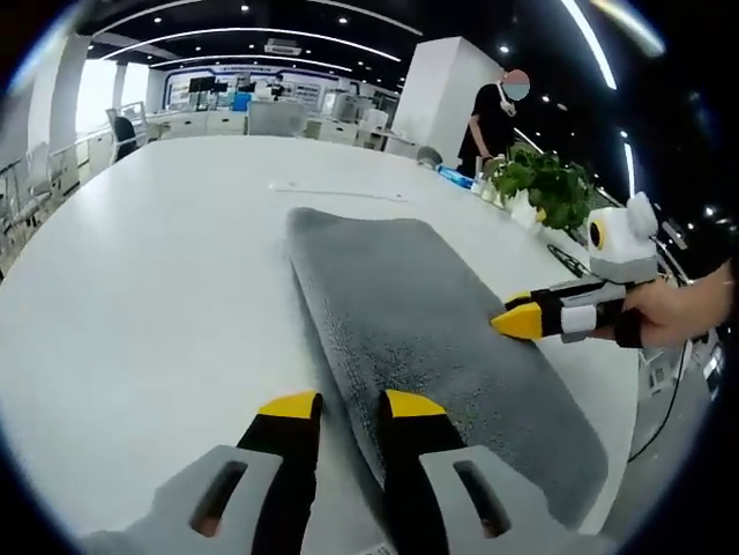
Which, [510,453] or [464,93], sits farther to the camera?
[464,93]

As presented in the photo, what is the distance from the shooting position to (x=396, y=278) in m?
0.20

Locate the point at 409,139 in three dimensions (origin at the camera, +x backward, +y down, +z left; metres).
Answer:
(-2.961, -1.988, -0.659)

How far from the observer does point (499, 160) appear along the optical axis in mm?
666

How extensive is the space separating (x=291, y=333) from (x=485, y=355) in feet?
0.45

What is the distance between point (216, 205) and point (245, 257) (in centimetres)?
12.4

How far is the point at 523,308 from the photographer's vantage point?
174 millimetres

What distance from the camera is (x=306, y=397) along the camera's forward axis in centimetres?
9.8

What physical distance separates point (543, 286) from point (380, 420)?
390 millimetres

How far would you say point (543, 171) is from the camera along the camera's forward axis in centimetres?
52.1

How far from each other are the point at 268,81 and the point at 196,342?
6.46 meters

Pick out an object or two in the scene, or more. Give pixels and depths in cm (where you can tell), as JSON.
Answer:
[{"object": "white table", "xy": [150, 289]}, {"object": "grey towel", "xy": [427, 312], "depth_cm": 17.6}, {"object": "potted plant", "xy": [543, 179], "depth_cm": 53.0}, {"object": "standing person", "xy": [492, 115], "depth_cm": 122.3}]

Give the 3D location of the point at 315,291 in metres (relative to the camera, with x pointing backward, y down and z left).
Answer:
(-0.166, 0.007, 0.032)

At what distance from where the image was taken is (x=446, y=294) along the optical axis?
7.86 inches

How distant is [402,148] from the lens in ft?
9.69

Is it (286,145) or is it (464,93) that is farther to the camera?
(464,93)

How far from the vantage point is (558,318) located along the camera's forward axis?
14.7 centimetres

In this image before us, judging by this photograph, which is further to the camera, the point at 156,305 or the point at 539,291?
the point at 539,291
